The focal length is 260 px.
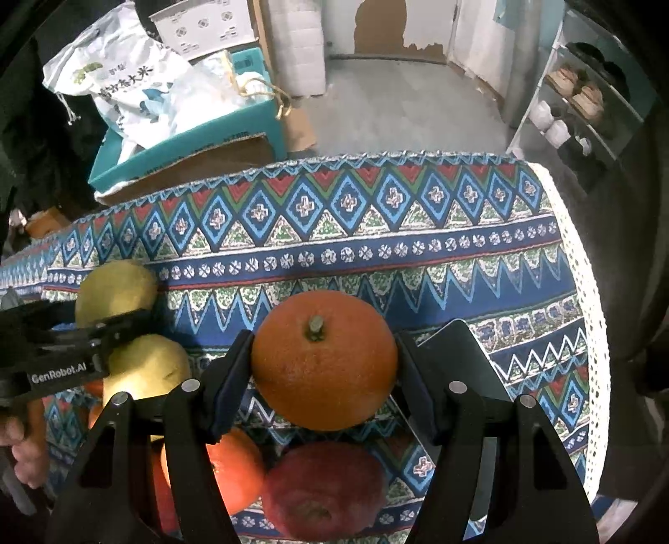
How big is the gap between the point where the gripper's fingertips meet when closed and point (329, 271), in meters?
0.07

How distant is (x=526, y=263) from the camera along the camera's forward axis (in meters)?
0.17

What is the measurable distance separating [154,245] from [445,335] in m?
0.25

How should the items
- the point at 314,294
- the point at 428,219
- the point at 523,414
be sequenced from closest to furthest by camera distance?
1. the point at 523,414
2. the point at 314,294
3. the point at 428,219

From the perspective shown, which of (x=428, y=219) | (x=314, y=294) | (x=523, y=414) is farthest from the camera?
(x=428, y=219)

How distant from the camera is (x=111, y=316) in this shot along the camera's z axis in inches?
4.72

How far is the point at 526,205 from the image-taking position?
17.8cm

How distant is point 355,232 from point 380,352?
11.9 centimetres

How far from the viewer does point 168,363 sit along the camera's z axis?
131 mm

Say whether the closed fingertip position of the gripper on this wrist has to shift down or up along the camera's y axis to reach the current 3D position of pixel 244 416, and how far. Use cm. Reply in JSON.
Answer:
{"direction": "down", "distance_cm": 6.8}

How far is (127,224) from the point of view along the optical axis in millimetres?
200

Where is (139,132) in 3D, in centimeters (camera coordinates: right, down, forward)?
(-32.4, -24.4, 31.8)

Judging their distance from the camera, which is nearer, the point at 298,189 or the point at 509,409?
the point at 509,409

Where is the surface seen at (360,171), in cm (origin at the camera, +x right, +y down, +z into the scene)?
(3.0, -8.0, 19.7)

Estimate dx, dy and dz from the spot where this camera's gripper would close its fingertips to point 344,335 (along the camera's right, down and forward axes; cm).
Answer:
(0.6, -1.4, -4.0)

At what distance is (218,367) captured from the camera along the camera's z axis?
0.266 ft

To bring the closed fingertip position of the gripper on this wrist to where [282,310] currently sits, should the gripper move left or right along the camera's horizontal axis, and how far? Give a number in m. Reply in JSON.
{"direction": "left", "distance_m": 0.018}

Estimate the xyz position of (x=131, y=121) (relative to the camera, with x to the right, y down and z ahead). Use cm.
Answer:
(-34.3, -26.6, 30.6)

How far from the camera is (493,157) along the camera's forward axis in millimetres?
195

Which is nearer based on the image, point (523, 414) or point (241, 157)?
point (523, 414)

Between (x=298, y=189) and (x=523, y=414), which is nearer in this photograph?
(x=523, y=414)

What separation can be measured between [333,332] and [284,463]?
90 millimetres

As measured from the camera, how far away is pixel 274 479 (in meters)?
0.10

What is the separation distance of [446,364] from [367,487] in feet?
0.31

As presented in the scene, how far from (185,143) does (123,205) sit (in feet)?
0.51

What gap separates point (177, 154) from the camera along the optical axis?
31.8 cm
